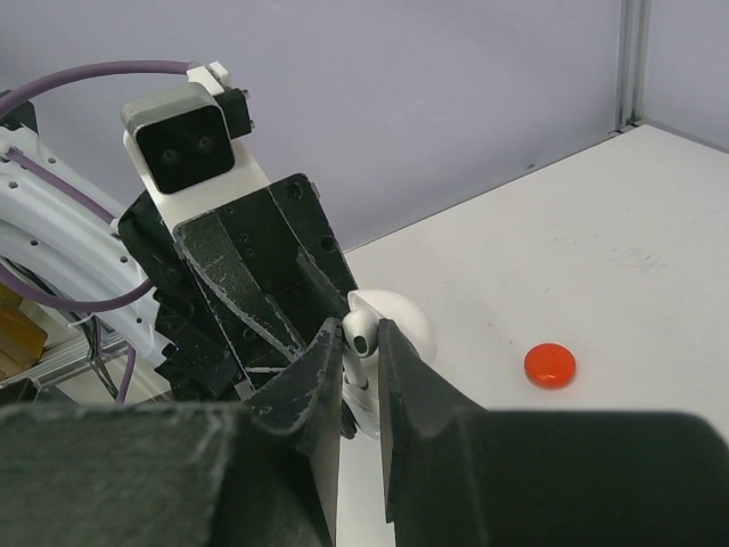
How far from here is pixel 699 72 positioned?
2.113 ft

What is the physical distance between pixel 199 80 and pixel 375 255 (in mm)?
480

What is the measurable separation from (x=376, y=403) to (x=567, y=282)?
0.460m

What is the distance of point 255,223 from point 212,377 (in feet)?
0.839

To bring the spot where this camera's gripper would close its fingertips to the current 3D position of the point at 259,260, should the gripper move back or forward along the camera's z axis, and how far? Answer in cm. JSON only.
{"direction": "forward", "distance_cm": 7.0}

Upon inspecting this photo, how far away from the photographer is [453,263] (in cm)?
62.3

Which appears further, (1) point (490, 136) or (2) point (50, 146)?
(1) point (490, 136)

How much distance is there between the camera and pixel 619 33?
28.35 inches

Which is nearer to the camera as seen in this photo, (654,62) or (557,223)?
(557,223)

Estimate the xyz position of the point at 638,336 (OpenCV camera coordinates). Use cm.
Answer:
(28.3, 6.2, 45.6)

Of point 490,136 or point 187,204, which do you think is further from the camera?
point 490,136

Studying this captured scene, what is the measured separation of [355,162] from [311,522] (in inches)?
27.58

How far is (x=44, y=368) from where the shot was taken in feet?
2.405

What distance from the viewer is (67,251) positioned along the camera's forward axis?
0.351m

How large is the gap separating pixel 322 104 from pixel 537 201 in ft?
1.168

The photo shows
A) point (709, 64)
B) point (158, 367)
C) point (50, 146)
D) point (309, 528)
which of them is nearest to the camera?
point (309, 528)

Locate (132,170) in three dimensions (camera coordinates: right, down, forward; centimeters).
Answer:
(-33.1, -15.0, 62.3)

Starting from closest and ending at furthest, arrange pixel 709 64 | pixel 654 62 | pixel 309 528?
pixel 309 528 < pixel 709 64 < pixel 654 62

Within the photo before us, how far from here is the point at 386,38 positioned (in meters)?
0.633

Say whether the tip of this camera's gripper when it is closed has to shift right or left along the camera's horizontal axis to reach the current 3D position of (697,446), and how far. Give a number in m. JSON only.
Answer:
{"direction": "right", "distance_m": 0.026}

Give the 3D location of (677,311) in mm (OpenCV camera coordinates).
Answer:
(329, 37, 464)

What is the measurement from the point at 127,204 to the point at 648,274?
704 millimetres

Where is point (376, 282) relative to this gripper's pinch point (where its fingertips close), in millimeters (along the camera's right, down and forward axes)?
(16, -10, 493)

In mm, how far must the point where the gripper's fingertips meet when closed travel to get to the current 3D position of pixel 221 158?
128

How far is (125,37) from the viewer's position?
542mm

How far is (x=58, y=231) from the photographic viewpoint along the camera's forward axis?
0.337 metres

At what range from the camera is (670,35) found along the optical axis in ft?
2.191
